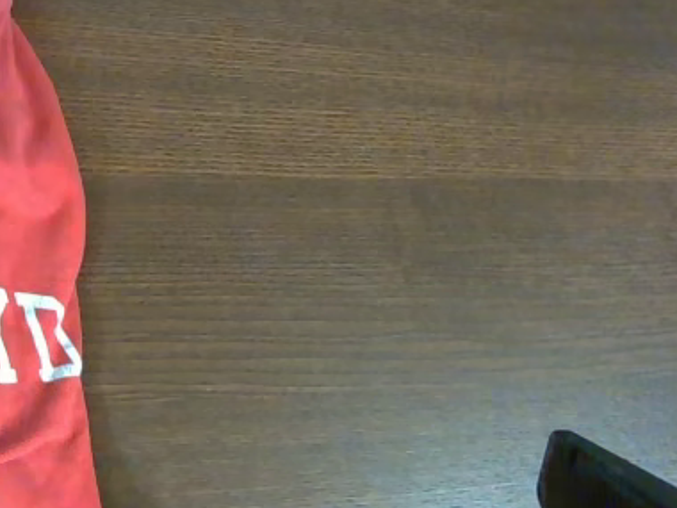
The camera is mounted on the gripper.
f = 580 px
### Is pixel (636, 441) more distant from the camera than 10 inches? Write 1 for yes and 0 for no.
1

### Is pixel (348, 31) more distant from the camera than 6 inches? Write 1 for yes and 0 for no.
1

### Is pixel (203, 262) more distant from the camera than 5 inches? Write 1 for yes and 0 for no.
1

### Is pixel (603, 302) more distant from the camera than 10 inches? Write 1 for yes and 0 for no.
1

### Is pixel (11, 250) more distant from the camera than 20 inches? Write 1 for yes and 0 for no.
0

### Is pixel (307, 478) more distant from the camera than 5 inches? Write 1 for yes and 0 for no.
1

